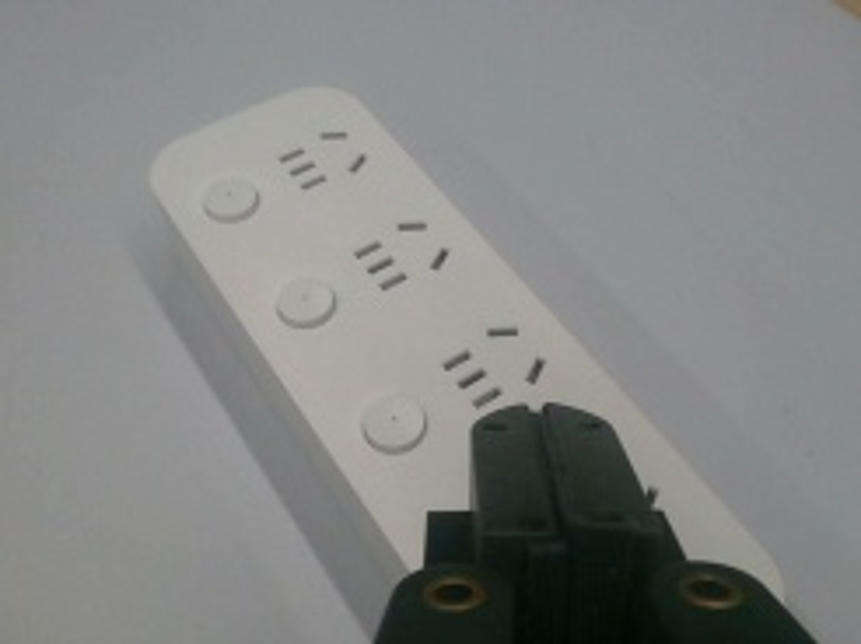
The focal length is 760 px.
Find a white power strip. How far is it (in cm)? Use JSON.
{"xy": [397, 330], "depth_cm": 19.2}
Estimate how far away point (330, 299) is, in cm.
19.4
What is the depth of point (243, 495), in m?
0.204
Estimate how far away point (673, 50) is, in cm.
29.6
